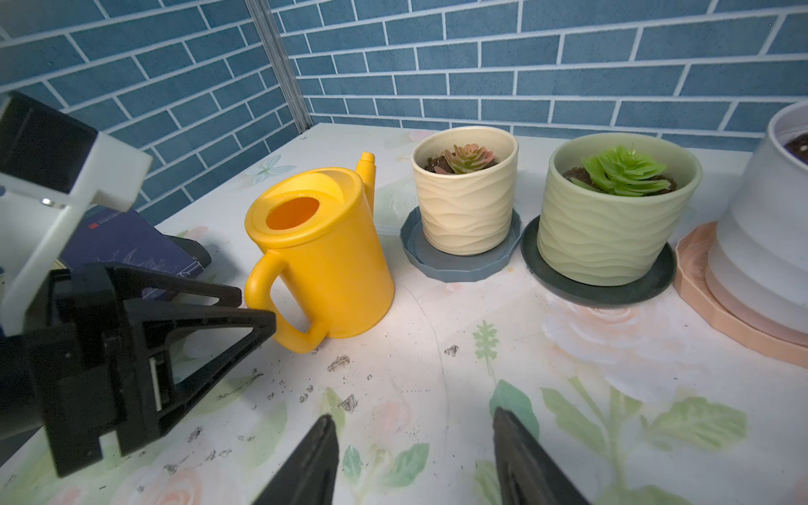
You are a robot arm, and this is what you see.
How wide does the hand have to open to take the yellow watering can? Tell me briefly.
=> 99 mm
Jaw opening for the wide white pot seen at (467, 202)? Tell me briefly.
=> Around 96 mm, I'd say.
Which has the larger depth value, the succulent seen at (621, 171) or the yellow watering can? Answer in a sentence.
=> It would be the succulent.
